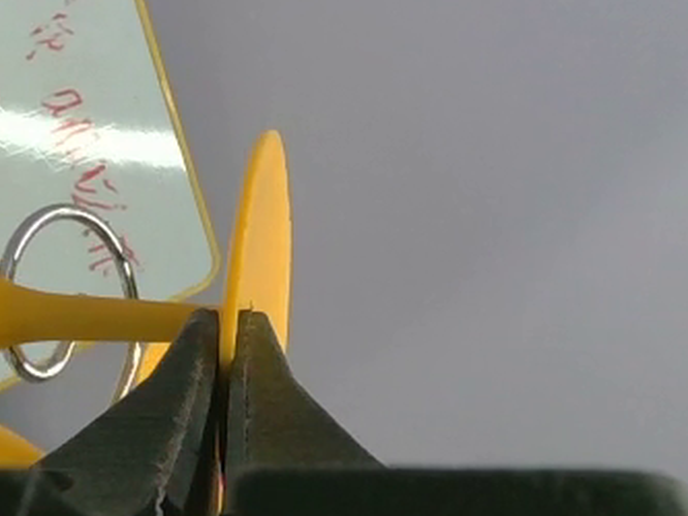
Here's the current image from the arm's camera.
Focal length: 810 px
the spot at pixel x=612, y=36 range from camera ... 647 millimetres.
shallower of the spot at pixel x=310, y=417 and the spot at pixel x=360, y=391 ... The spot at pixel x=310, y=417.
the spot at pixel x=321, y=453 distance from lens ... 83 millimetres.
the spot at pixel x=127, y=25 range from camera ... 587 millimetres.
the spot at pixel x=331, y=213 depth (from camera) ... 706 millimetres.
